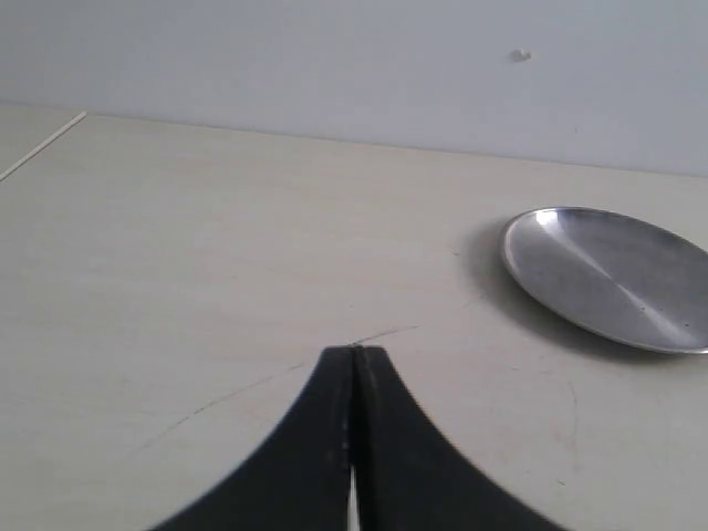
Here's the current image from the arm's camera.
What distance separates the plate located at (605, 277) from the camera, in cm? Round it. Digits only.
48
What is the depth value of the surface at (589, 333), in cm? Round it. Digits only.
41
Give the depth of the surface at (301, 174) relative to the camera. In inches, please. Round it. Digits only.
24
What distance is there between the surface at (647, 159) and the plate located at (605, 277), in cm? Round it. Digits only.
28
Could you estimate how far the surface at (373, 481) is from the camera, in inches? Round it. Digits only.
3
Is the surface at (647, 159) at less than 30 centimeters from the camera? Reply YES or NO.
NO.
